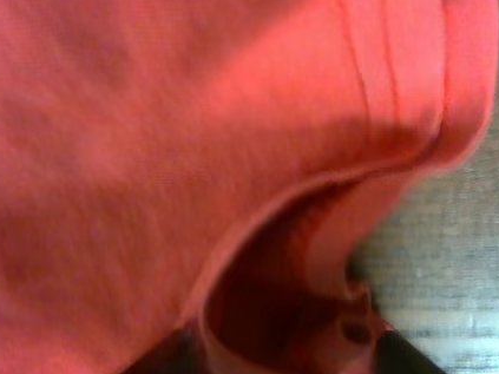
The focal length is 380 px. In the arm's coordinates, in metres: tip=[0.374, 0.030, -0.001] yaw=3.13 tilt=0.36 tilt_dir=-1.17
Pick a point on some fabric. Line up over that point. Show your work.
Fabric: pixel (170, 145)
Spot straight below the gripper: (282, 349)
Error right in the picture ≈ -0.029 m
Error up in the picture ≈ 0.050 m
Picture right, in the arm's axes = (cos(yaw), sin(yaw)) = (cos(3.13), sin(3.13)) = (-1.000, 0.012)
Picture up, in the arm's axes = (-sin(yaw), cos(yaw)) = (-0.012, -1.000)
Move = error right × picture right + error up × picture up = -0.029 × (-1.000, 0.012) + 0.050 × (-0.012, -1.000) = (0.028, -0.050) m
Goal = tip + move = (0.374, 0.030) + (0.028, -0.050) = (0.402, -0.020) m
Length of the move = √(0.028² + (-0.050)²) = 0.057 m
Lined up already (within 0.02 m)? 0.057 ≥ 0.02, so no
